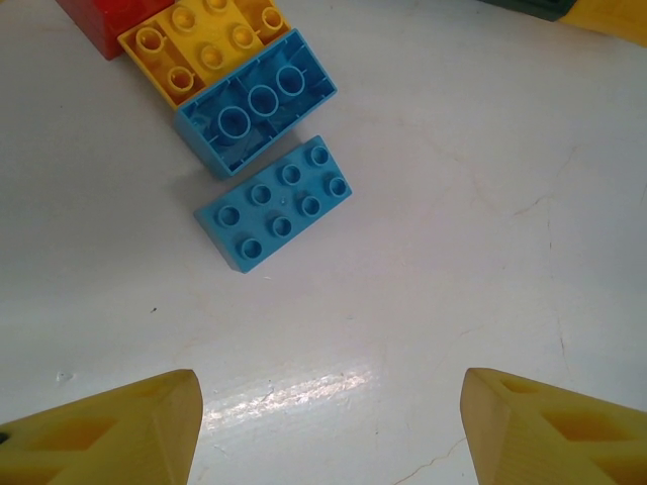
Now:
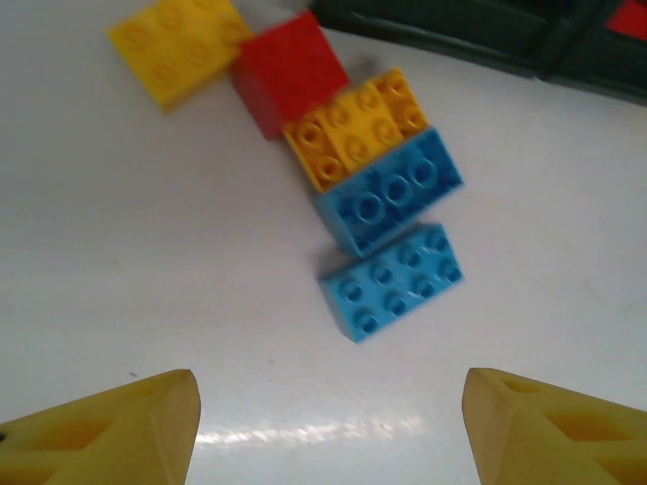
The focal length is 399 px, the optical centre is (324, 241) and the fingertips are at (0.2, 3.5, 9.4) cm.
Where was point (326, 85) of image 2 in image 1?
out of view
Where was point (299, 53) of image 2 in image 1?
out of view
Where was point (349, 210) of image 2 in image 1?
[211, 126]
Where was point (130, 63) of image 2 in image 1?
out of view
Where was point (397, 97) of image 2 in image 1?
[253, 1]
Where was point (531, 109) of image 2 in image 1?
[404, 15]
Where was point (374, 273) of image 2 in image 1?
[251, 194]
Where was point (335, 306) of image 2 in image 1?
[212, 235]
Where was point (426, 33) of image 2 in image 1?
out of view
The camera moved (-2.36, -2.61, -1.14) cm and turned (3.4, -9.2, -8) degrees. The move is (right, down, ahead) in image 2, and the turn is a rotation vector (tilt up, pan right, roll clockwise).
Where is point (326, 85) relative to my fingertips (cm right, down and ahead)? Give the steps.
Same point in image 1: out of view, so can't triangulate
Depth by eye ≈ 15.2 cm
Right of the camera = (x - centre x) * depth / focal length = (326 - 324) * 15.2 / 399 = 0.1 cm
Down from the camera = (y - centre y) * depth / focal length = (85 - 241) * 15.2 / 399 = -5.9 cm
From the fingertips = (right, down, depth) - fingertips = (0.1, -5.9, 15.2) - (0.2, 3.5, 9.4) = (-0.1, -9.4, 5.8) cm
Would the fingertips close on that exact spot? no
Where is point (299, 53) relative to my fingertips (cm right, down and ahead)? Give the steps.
Same point in image 1: out of view, so can't triangulate
Depth by eye ≈ 14.8 cm
Right of the camera = (x - centre x) * depth / focal length = (299 - 324) * 14.8 / 399 = -0.9 cm
Down from the camera = (y - centre y) * depth / focal length = (53 - 241) * 14.8 / 399 = -7.0 cm
From the fingertips = (right, down, depth) - fingertips = (-0.9, -7.0, 14.8) - (0.2, 3.5, 9.4) = (-1.1, -10.5, 5.4) cm
Would the fingertips close on that exact spot? no
